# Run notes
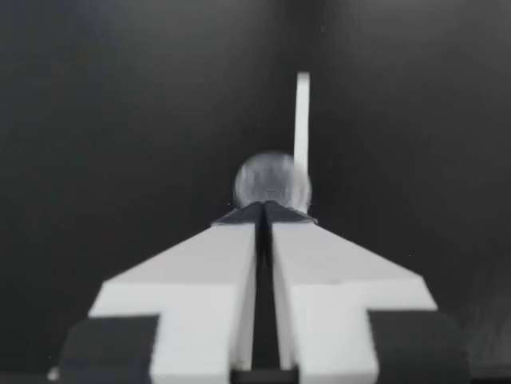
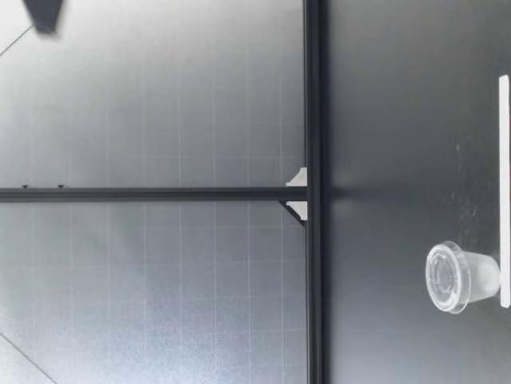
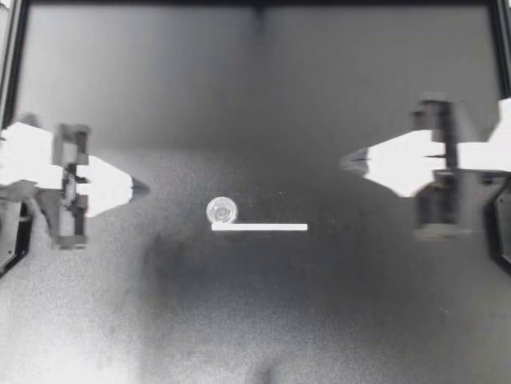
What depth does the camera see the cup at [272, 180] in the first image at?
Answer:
~11.3 inches.
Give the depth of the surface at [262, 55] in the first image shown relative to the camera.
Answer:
~16.1 inches.
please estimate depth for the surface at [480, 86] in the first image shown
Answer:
~15.2 inches.
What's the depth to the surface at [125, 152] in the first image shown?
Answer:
~13.9 inches.
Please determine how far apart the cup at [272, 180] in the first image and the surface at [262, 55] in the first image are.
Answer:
~6.2 inches.
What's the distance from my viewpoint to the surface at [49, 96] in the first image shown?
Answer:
~15.1 inches.
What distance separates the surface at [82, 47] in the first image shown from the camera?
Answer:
~16.4 inches.
